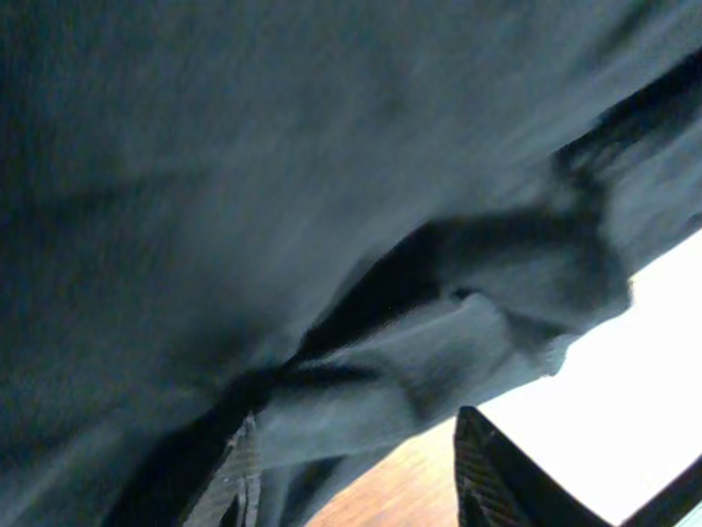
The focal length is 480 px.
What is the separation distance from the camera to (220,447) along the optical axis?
0.07 m

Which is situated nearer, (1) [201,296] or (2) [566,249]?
(1) [201,296]

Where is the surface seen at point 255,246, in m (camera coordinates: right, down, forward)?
(-0.021, -0.004, 0.103)

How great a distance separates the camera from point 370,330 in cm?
12.4

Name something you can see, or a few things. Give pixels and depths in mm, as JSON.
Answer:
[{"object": "black fabric", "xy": [183, 191], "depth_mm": 91}]

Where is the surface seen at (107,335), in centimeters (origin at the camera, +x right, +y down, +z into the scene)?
(-4.9, 1.5, 9.6)

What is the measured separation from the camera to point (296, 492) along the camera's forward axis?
14.6 cm

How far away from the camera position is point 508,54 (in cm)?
11.3

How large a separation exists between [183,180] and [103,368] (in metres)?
0.04

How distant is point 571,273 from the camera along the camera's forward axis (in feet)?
0.49

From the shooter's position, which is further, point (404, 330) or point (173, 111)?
point (404, 330)

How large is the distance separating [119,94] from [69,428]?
6.9 centimetres

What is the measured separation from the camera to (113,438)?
4.26 inches

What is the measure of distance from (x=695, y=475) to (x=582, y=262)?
13.24 inches

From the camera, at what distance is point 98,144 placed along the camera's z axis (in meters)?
0.08

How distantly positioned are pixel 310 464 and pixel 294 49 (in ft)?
0.37

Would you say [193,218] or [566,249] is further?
[566,249]

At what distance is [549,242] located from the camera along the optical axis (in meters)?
0.14
